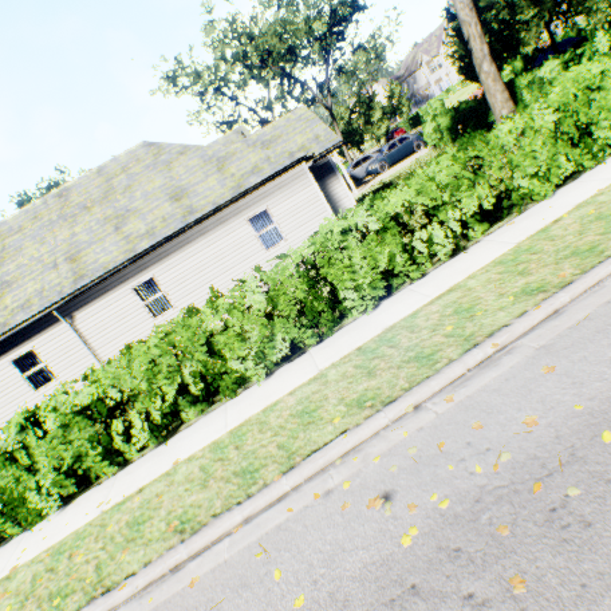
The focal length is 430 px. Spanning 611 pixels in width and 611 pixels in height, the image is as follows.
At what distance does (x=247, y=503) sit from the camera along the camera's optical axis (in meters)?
5.08

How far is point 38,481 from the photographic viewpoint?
26.7ft

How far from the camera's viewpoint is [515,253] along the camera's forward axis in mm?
6834

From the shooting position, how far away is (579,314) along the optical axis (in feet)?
15.9

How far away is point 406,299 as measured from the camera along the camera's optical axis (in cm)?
768

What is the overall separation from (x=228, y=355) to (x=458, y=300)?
165 inches

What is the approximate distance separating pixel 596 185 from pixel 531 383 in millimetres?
5231

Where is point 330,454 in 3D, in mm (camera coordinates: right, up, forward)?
(293, -1696, 5025)

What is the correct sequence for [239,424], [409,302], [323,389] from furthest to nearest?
[409,302], [239,424], [323,389]

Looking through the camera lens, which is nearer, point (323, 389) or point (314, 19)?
point (323, 389)

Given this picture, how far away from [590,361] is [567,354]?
27cm

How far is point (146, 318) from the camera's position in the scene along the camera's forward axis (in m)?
16.7

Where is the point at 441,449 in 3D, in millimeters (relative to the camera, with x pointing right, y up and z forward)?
(1343, -1402, 4258)

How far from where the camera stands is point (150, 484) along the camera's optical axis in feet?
22.5

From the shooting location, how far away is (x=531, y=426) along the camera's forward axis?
387cm

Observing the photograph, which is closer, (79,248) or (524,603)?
(524,603)

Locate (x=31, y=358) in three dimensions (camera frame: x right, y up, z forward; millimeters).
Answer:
(-10262, -1923, 16705)

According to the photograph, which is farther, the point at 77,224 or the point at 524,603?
the point at 77,224

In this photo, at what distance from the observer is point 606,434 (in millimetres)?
3365

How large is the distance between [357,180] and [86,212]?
2083cm

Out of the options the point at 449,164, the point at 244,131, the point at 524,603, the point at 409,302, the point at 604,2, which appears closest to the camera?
the point at 524,603

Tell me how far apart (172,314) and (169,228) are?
10.8 ft

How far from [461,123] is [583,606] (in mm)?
23417
